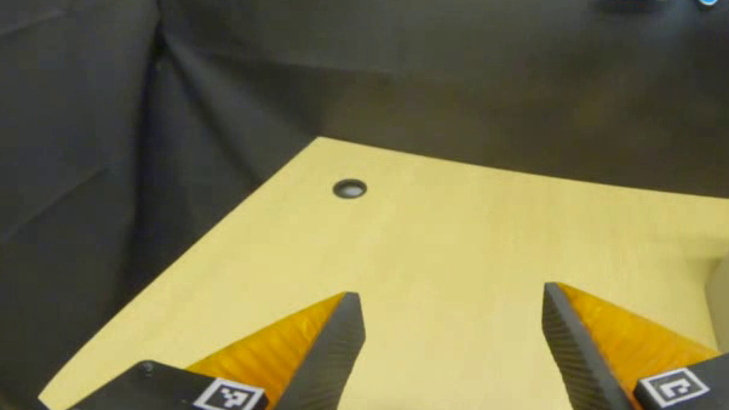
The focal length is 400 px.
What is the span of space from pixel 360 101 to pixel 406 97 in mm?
89

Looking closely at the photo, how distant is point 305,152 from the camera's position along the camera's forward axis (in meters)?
0.78

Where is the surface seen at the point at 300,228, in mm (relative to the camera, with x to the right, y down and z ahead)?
(-99, 44, 600)

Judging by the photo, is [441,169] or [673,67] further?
[441,169]

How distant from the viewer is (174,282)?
0.50 meters

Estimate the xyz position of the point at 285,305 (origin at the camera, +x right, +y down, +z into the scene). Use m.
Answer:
(-0.104, 0.147, 0.478)

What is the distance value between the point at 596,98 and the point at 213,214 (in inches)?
37.92

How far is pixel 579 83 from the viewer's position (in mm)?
497

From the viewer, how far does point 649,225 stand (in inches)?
20.87

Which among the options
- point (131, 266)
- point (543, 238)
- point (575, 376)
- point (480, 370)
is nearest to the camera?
point (575, 376)

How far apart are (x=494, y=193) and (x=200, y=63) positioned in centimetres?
69.6

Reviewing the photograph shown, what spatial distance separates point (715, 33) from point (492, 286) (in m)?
0.55

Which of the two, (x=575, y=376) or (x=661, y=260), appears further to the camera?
(x=661, y=260)

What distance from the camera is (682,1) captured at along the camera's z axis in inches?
13.38

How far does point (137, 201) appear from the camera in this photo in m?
0.89

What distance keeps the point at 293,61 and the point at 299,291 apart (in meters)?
0.46

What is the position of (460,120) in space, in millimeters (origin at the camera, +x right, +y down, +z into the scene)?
(162, -160, 624)

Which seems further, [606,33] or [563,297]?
[606,33]

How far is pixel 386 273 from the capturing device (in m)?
0.52

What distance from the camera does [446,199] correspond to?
2.100ft

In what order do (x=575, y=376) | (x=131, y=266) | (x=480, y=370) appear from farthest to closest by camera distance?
(x=131, y=266) > (x=480, y=370) > (x=575, y=376)

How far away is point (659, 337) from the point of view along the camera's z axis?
0.290 feet

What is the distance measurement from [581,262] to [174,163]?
3.134ft
